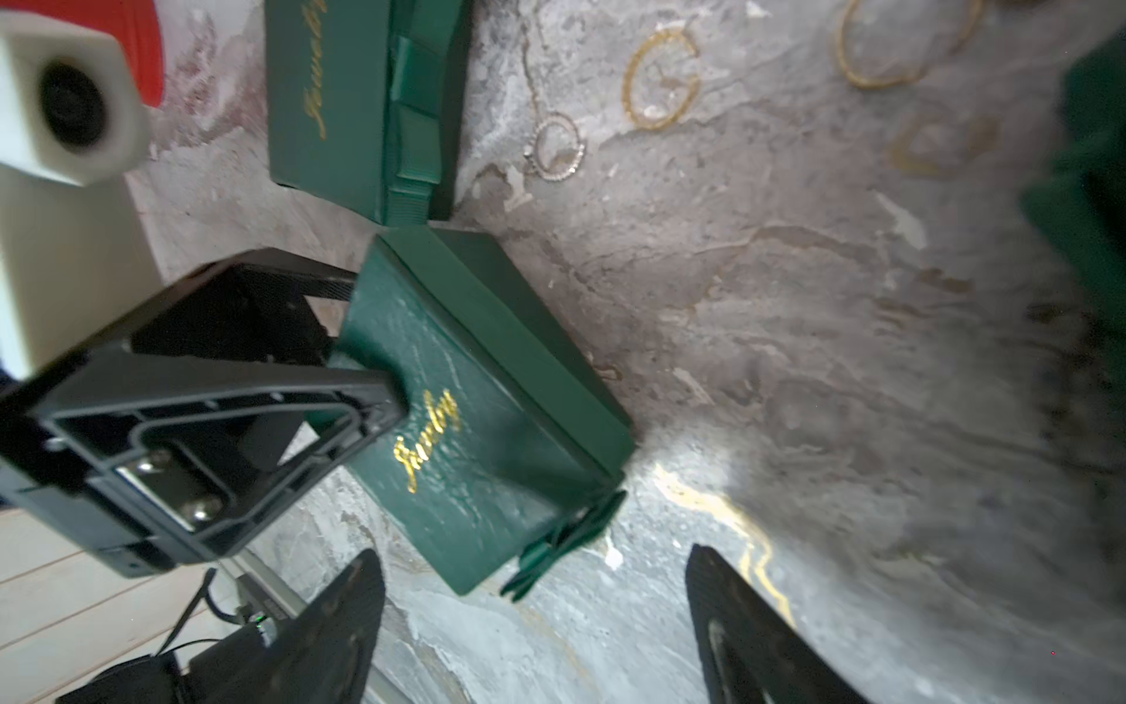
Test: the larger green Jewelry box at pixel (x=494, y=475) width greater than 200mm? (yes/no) No
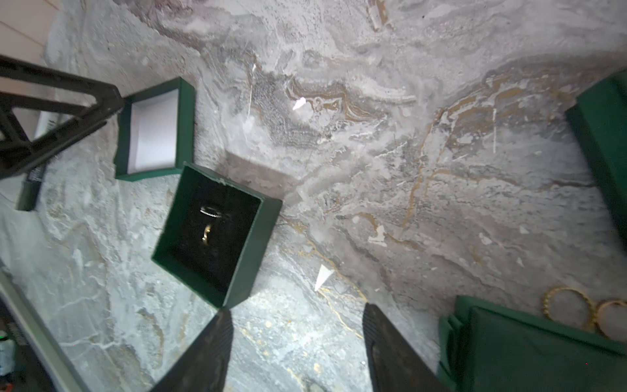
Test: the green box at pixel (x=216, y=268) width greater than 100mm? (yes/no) No
